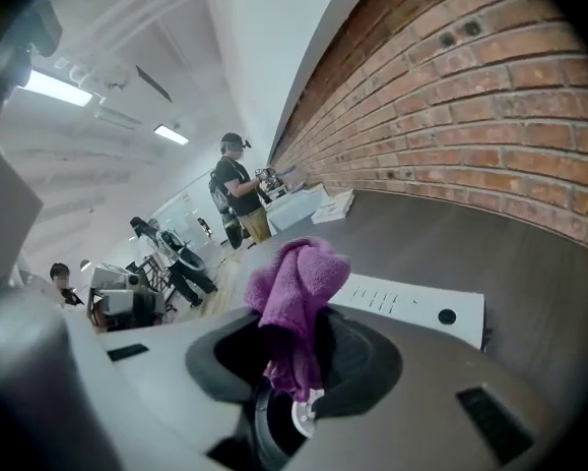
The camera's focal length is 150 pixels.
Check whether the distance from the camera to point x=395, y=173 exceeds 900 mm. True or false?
false
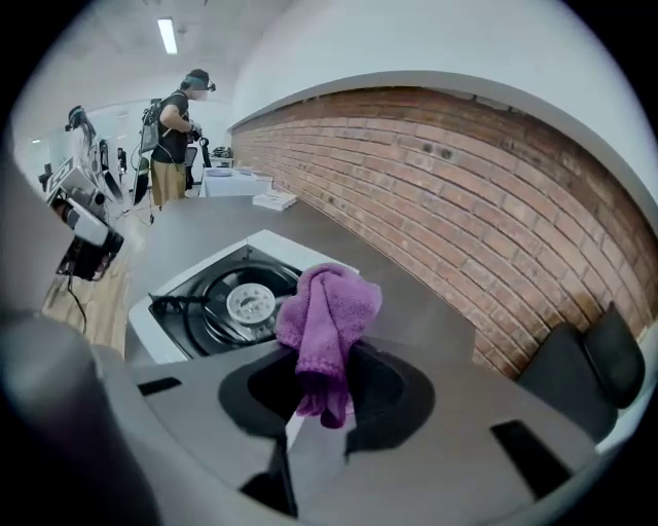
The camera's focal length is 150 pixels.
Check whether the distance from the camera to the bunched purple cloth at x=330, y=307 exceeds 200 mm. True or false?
false
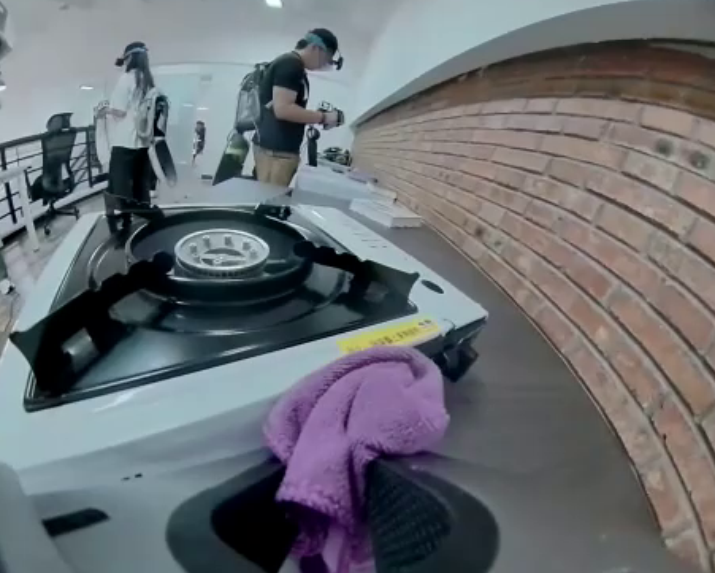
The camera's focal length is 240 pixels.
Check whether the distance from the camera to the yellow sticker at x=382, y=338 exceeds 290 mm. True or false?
false
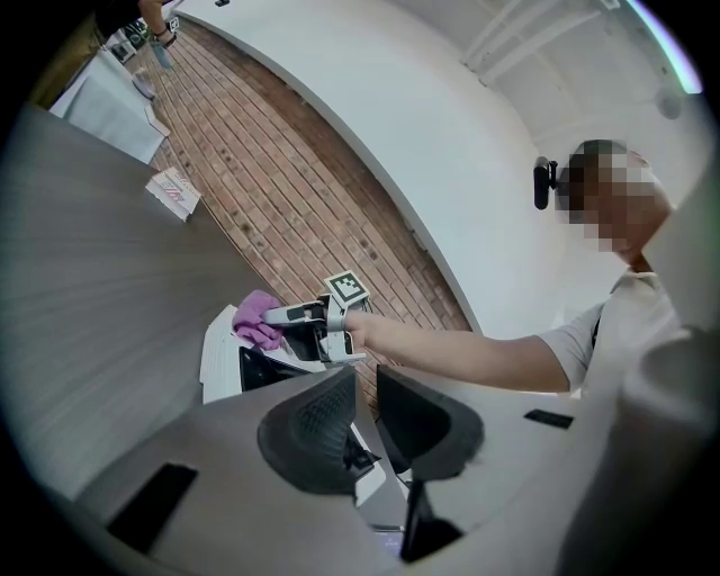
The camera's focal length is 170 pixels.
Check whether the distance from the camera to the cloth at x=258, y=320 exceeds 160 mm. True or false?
true
